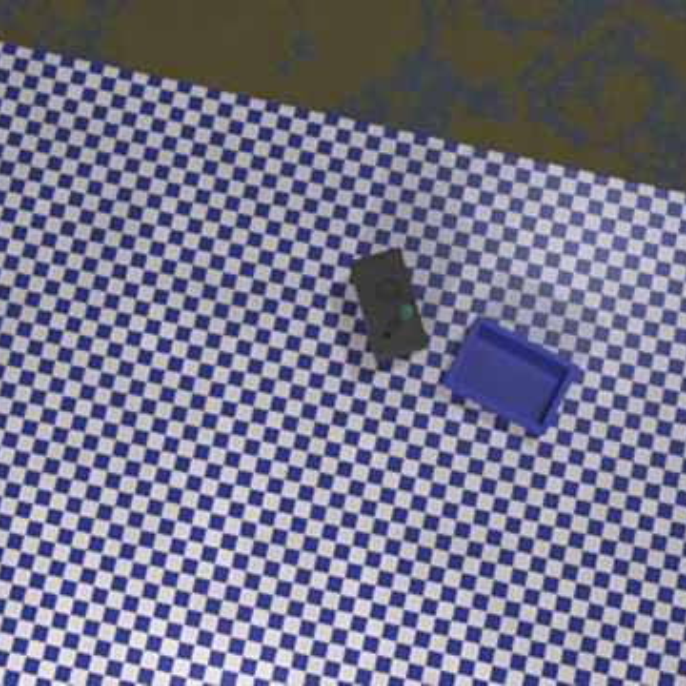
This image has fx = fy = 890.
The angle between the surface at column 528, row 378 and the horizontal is 0°.
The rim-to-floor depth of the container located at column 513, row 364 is 0.02 m.
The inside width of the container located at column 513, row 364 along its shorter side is 0.05 m.
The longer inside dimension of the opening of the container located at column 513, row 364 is 0.08 m.
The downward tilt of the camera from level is 83°.
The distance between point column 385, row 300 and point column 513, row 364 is 0.12 m.
